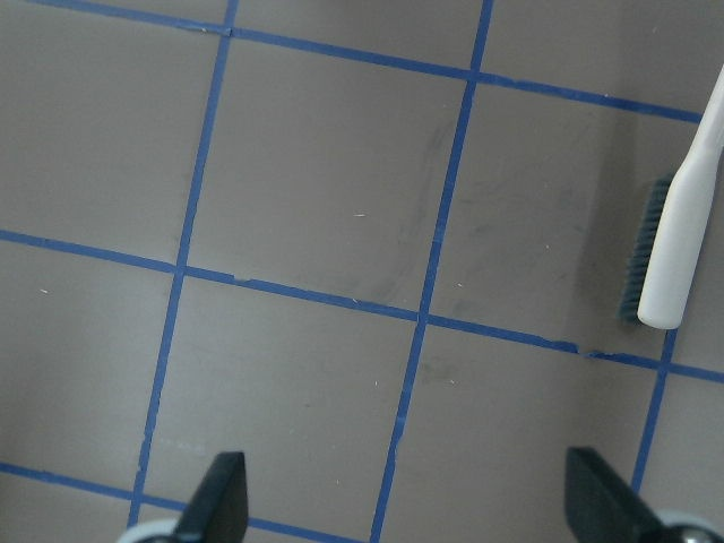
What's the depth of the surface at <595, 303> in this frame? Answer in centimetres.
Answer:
Roughly 50.3 cm.
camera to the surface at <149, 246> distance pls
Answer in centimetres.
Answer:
Roughly 52.1 cm.
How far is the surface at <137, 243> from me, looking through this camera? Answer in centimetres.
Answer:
Roughly 52.2 cm.
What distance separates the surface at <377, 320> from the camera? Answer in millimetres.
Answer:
Roughly 514 mm.
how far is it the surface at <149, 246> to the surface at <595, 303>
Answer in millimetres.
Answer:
Roughly 438 mm.
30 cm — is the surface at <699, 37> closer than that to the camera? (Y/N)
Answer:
N.
